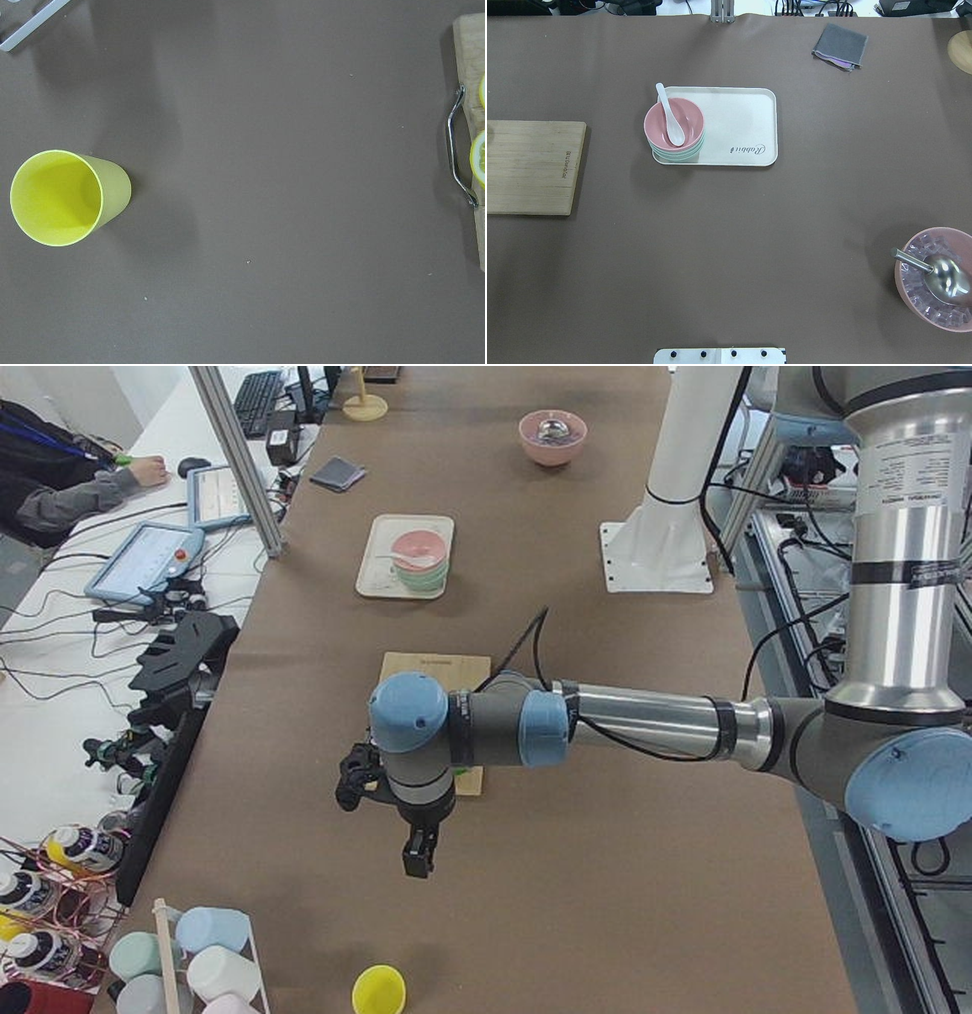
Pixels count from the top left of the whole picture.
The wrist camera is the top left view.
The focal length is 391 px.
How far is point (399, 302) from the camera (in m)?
0.376
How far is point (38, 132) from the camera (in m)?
0.391
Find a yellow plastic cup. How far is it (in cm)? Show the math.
Pixel: (59, 198)
Edge pixels: (59, 246), (78, 155)
Size in the image = sqrt((78 - 59)^2 + (246 - 155)^2) = 93 px
Real size ≈ 8.4 cm
Depth = focal length * real size / size in the image = 391 * 8.4 / 93 = 35.3 cm
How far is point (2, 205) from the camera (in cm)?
39.4
